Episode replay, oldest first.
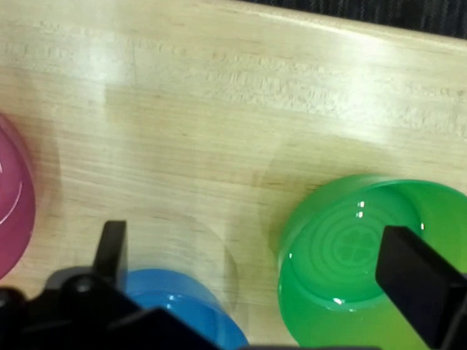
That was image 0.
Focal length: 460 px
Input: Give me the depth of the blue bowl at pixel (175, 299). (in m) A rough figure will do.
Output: The depth is 0.29 metres.
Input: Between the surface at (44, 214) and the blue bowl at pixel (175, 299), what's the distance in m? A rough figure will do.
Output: My estimate is 0.10 metres.
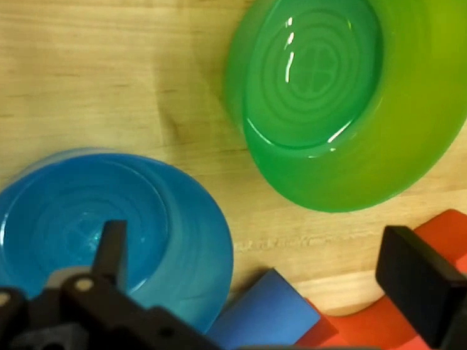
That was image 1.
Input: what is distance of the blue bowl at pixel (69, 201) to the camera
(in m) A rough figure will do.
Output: About 0.21 metres.
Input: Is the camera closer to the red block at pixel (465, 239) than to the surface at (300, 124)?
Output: nope
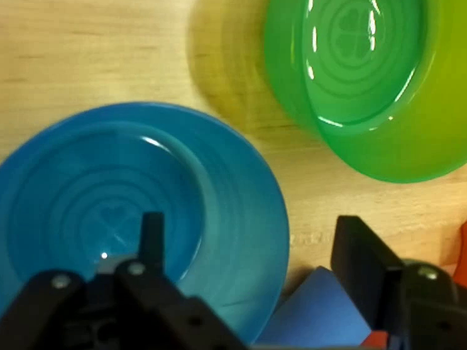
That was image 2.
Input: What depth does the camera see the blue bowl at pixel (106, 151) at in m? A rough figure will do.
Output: Its depth is about 0.17 metres.
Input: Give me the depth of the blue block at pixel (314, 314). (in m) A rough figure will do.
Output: Its depth is about 0.22 metres.
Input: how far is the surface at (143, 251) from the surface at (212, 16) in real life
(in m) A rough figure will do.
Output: My estimate is 0.11 metres.
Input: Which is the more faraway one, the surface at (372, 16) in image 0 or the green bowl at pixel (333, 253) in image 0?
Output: The surface at (372, 16) in image 0 is farther.
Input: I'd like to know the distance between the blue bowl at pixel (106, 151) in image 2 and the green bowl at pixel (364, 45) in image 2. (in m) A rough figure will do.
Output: Just about 0.13 metres.
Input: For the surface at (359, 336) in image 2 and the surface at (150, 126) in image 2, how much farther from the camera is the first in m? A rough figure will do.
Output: Roughly 0.05 metres farther from the camera.
